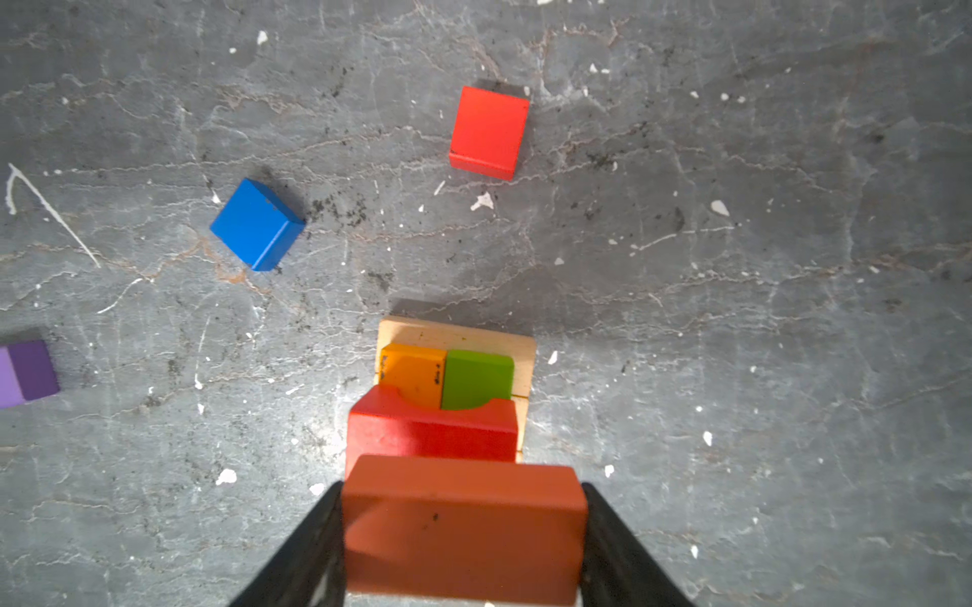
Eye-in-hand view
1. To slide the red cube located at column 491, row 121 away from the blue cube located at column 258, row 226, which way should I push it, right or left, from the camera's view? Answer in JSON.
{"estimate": "right"}
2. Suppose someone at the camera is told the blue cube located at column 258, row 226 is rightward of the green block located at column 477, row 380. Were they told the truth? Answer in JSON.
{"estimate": "no"}
